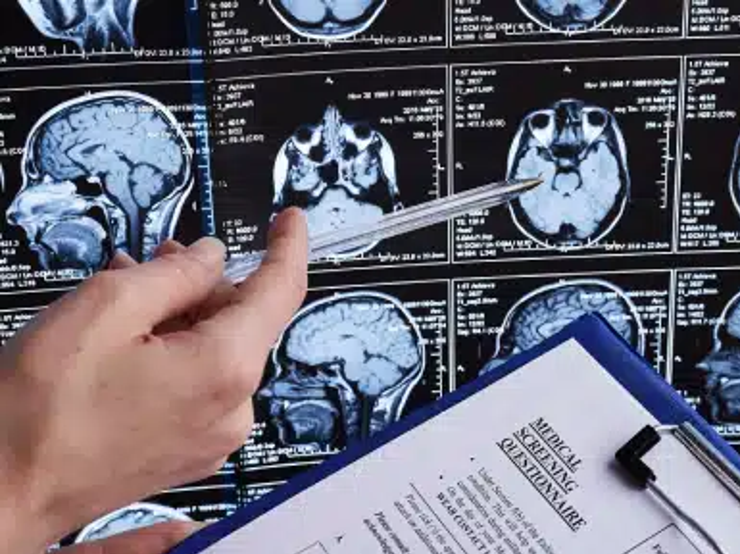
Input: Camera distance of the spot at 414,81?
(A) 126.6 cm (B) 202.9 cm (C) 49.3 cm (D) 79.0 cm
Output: (D) 79.0 cm
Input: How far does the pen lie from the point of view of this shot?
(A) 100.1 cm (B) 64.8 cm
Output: (B) 64.8 cm
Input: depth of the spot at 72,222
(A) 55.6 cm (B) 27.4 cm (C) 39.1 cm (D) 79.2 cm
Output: (D) 79.2 cm
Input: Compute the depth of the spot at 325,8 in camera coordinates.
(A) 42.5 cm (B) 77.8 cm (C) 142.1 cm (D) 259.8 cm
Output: (B) 77.8 cm
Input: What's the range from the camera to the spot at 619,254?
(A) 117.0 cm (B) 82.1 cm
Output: (B) 82.1 cm
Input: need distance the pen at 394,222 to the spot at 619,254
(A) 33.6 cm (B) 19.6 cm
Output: (B) 19.6 cm
